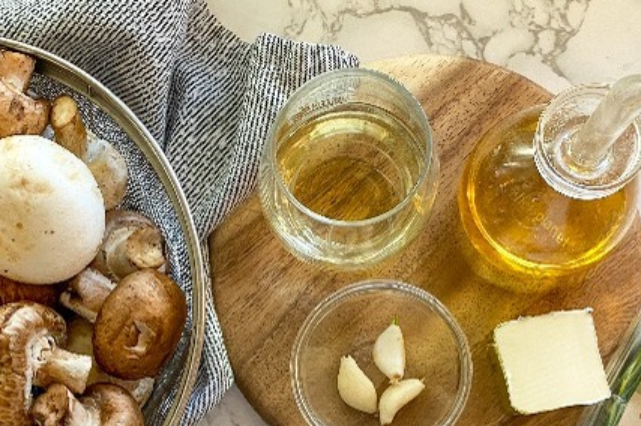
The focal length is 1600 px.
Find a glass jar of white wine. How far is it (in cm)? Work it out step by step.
Position in the image: (349, 170)
Edges: (329, 264), (368, 69)
Size in the image = √((368 - 329)² + (264 - 69)²) = 199 px
Physical size ≈ 8.6 cm
Distance from the camera = focal length × physical size / size in the image = 1600 × 8.6 / 199 = 69.1 cm
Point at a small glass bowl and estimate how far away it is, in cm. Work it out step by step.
Position in the image: (358, 339)
Edges: (293, 350), (470, 386)
Size in the image = √((470 - 293)² + (386 - 350)²) = 181 px
Physical size ≈ 7.9 cm
Distance from the camera = focal length × physical size / size in the image = 1600 × 7.9 / 181 = 69.8 cm
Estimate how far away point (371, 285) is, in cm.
69.2
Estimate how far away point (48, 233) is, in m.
0.594
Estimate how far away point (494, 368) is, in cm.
69.4
